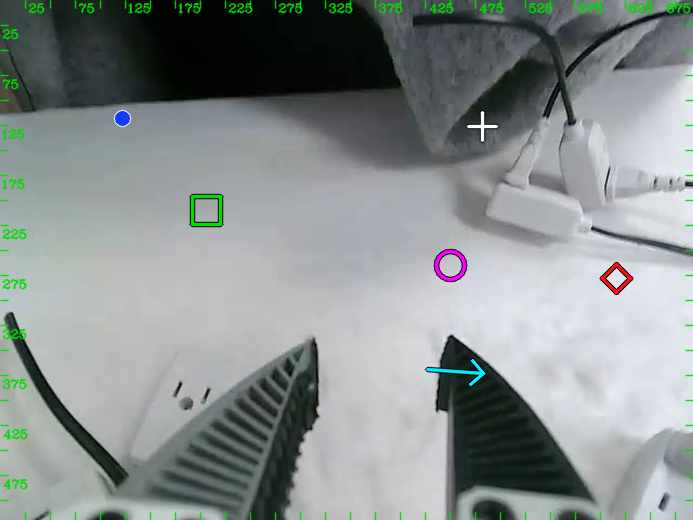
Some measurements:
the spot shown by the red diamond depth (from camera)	24 cm
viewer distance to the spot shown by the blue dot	29 cm
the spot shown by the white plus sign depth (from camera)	28 cm
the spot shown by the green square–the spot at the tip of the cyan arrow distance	18 cm
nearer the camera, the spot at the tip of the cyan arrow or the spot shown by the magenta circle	the spot at the tip of the cyan arrow
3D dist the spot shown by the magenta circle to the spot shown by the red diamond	8 cm
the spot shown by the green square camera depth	25 cm
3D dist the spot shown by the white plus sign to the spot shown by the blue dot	21 cm
